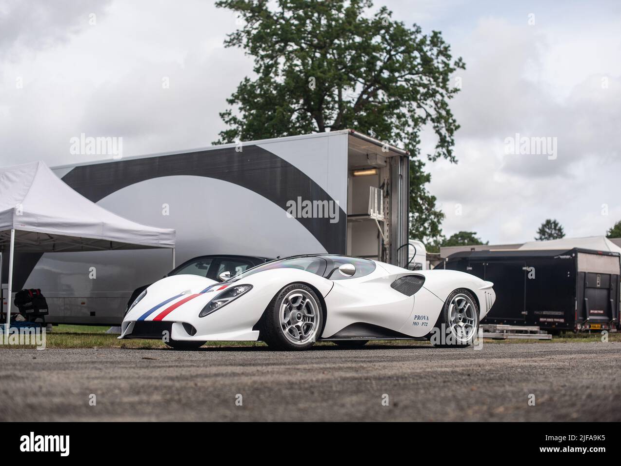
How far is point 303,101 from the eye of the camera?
81.5 ft

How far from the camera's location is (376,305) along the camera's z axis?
778 cm

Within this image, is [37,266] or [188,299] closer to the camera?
[188,299]

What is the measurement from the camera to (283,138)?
11150 mm

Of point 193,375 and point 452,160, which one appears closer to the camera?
point 193,375

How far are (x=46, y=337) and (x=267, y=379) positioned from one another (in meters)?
6.88

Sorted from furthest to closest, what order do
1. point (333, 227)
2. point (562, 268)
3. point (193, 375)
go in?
1. point (562, 268)
2. point (333, 227)
3. point (193, 375)

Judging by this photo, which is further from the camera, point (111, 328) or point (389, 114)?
point (389, 114)

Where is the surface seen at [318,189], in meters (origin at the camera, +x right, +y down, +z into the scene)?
(0.12, -0.65, 10.55)

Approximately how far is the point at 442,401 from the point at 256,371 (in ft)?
5.05

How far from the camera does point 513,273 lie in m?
17.0

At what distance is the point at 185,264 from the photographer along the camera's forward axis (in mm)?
11186

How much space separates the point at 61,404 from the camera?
2.83m

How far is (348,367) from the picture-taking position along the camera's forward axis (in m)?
4.84

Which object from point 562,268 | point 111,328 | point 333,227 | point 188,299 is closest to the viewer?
point 188,299

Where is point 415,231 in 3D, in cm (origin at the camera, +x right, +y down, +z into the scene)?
(418, -6, 2805)

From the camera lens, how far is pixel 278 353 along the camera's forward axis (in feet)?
21.9

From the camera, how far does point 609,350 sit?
8520mm

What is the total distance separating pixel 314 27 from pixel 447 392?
2325 centimetres

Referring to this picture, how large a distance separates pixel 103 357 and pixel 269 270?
6.98 ft

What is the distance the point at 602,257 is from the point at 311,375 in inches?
607

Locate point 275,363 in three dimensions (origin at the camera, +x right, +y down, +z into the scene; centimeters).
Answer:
(-25, 94, 508)
